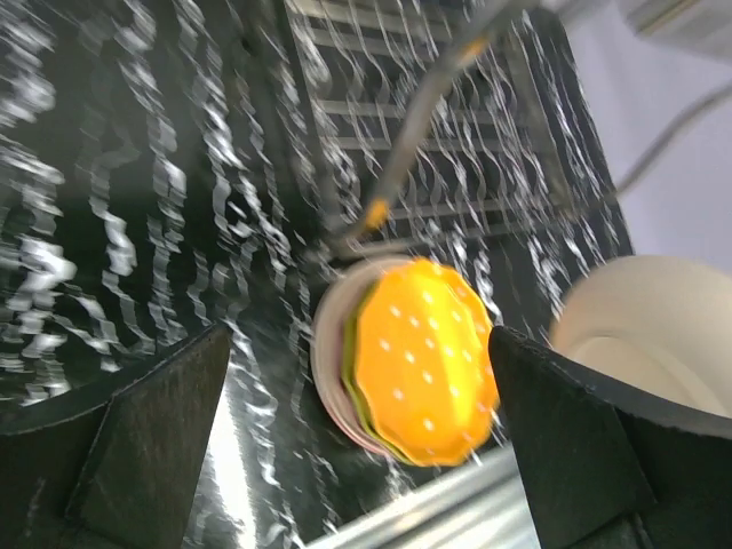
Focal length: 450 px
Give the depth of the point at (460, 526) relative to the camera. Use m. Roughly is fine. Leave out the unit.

0.49

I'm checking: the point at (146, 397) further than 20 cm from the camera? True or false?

False

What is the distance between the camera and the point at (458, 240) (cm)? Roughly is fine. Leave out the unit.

59

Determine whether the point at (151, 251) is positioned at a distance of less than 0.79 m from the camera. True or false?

True

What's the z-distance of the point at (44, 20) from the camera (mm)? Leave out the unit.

391

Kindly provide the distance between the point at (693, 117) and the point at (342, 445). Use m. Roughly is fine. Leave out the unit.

0.76

